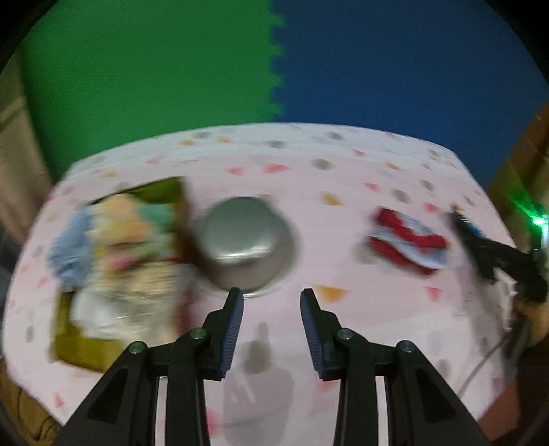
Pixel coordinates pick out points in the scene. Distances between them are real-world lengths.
Measure the point at [290, 147] to the point at [144, 200], straight line.
27.2 cm
how much behind the point at [144, 200] is the point at [252, 77]
9.7 cm
What is the distance between the camera and the point at [295, 194]?
29.8 cm
